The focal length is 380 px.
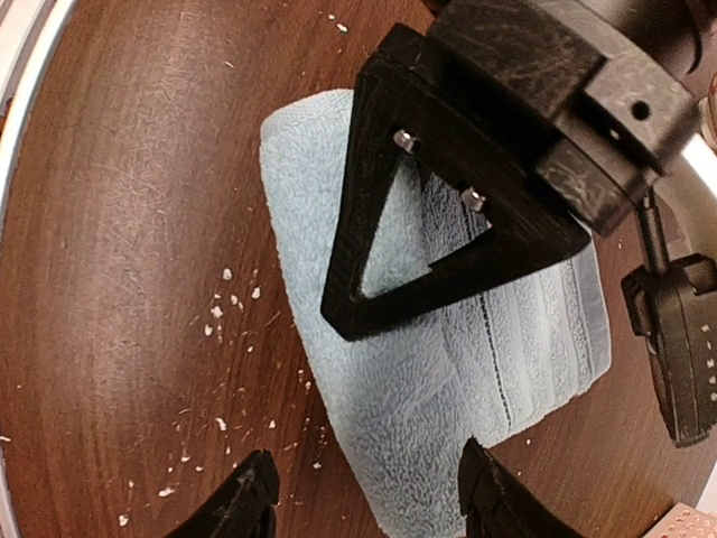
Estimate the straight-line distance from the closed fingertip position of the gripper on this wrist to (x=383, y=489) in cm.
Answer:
3.8

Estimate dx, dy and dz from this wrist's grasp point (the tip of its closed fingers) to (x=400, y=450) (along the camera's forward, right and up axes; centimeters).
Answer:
(2.8, 1.1, -0.9)

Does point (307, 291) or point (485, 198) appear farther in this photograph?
point (307, 291)

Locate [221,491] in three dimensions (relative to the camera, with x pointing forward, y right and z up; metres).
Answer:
(0.069, -0.031, -0.049)

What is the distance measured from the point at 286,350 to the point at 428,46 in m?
0.118

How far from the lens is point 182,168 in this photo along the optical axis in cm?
13.1

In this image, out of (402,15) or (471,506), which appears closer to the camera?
(471,506)

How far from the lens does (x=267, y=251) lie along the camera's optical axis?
0.466 feet

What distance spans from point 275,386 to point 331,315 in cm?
5.0

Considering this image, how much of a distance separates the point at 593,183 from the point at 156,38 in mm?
164

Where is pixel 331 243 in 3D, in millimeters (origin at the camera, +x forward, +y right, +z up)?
(114, -10, 7)

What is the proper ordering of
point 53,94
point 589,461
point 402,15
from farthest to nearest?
point 589,461
point 402,15
point 53,94

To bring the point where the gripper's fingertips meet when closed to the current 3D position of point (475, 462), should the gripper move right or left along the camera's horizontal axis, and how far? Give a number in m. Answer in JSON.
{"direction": "right", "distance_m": 0.026}

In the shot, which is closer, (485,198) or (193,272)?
(485,198)

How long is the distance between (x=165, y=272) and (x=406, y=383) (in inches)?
3.83

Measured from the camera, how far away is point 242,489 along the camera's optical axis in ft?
0.231

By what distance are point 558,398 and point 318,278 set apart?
0.480ft

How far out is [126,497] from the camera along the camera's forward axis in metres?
0.127

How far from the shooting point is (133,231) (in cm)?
12.7

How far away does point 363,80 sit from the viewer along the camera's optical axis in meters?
0.082

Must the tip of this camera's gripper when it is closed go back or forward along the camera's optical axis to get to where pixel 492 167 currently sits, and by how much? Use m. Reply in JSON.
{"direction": "back", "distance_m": 0.019}

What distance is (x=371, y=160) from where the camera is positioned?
92mm

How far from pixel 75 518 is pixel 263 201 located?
0.594 feet

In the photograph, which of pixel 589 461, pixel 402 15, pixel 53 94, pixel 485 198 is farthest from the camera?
pixel 589 461

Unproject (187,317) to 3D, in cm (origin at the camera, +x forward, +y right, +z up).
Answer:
(13.4, -6.8, -1.9)

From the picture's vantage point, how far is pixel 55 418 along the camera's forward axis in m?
0.118

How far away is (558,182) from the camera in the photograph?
0.062 meters
